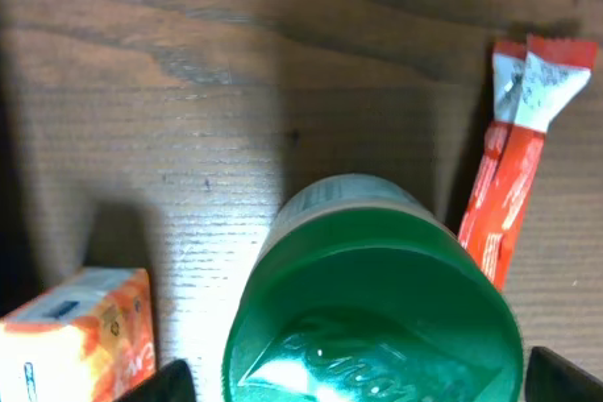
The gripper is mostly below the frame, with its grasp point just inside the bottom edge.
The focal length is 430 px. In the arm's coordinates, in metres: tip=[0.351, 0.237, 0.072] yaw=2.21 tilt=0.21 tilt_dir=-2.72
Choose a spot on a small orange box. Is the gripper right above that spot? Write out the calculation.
Small orange box: pixel (71, 342)
Where the gripper would land: (349, 392)
Error right in the picture: about -0.081 m
Error up in the picture: about -0.003 m
Picture right, in the arm's axes = (cos(yaw), sin(yaw)) = (cos(2.21), sin(2.21)) = (-0.597, 0.803)
Picture up, in the arm's axes = (-sin(yaw), cos(yaw)) = (-0.803, -0.597)
Move = error right * picture right + error up * picture up = -0.081 * (-0.597, 0.803) + (-0.003) * (-0.803, -0.597) = (0.051, -0.063) m
Goal = tip + move = (0.351, 0.237) + (0.051, -0.063) = (0.402, 0.174) m
Length of the move = sqrt(0.051^2 + (-0.063)^2) = 0.081 m
Lined up (within 0.02 m)? 0.081 >= 0.02, so no
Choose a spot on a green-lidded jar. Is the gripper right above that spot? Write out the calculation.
Green-lidded jar: pixel (373, 364)
Where the gripper would land: (349, 392)
Error right in the picture: about 0.004 m
Error up in the picture: about 0.009 m
Picture right, in the arm's axes = (cos(yaw), sin(yaw)) = (cos(2.21), sin(2.21)) = (-0.597, 0.803)
Picture up, in the arm's axes = (-sin(yaw), cos(yaw)) = (-0.803, -0.597)
Move = error right * picture right + error up * picture up = 0.004 * (-0.597, 0.803) + 0.009 * (-0.803, -0.597) = (-0.010, -0.002) m
Goal = tip + move = (0.351, 0.237) + (-0.010, -0.002) = (0.341, 0.235) m
Length of the move = sqrt((-0.010)^2 + (-0.002)^2) = 0.010 m
Lined up (within 0.02 m)? 0.010 < 0.02, so yes
